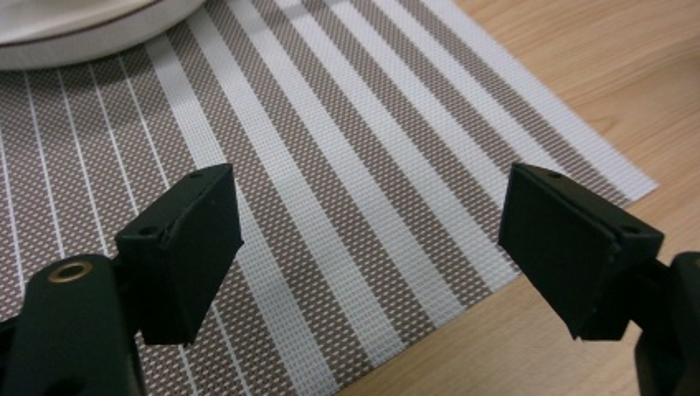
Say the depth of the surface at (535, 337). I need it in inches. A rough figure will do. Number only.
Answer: 4
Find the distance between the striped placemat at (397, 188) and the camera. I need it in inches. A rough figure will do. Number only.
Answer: 5
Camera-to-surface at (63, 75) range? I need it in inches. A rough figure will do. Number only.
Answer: 6
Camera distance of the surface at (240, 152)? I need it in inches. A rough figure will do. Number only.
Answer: 6
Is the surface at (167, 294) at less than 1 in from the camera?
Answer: no
